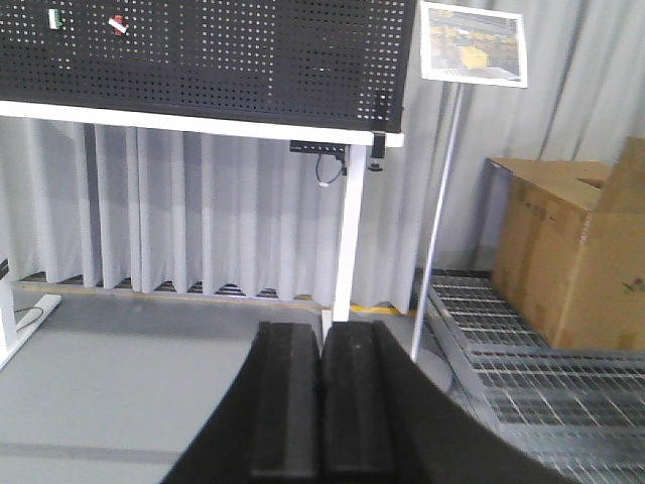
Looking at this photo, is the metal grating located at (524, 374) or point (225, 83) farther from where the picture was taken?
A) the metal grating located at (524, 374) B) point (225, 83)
A)
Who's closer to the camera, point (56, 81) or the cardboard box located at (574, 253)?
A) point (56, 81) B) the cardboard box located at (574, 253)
A)
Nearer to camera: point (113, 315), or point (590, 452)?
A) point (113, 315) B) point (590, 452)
B)
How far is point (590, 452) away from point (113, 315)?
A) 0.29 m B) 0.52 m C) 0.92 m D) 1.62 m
D)
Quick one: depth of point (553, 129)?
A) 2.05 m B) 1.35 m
A)
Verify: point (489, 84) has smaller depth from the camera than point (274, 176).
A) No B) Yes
B)
